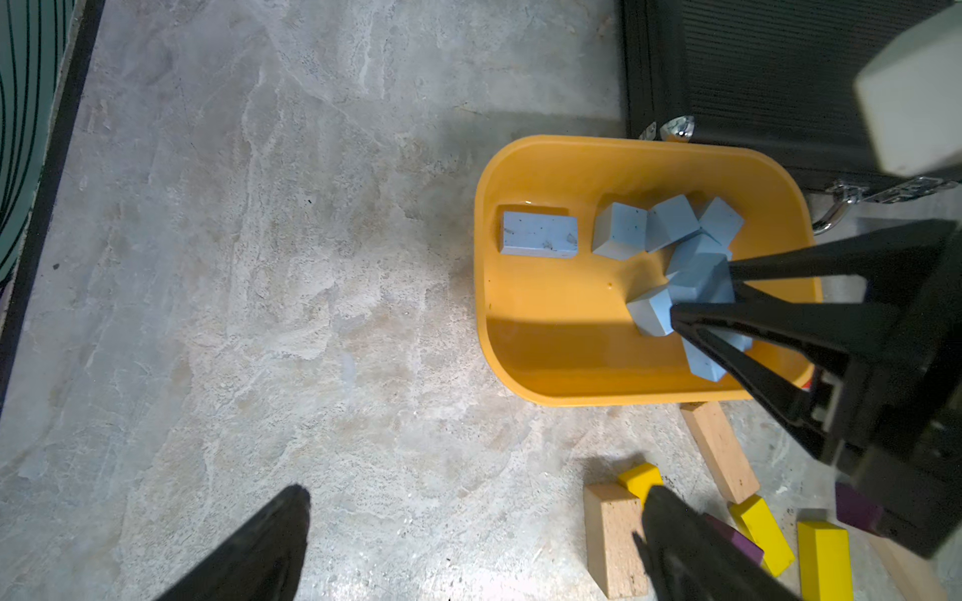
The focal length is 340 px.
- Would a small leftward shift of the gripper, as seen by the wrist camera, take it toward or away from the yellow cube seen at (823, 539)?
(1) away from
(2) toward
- 1
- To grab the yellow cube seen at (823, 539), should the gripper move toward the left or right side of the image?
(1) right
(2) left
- 1
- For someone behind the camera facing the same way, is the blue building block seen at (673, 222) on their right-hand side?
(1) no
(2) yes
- 2
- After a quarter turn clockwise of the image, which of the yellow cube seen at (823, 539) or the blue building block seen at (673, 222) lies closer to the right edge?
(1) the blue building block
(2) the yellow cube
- 1
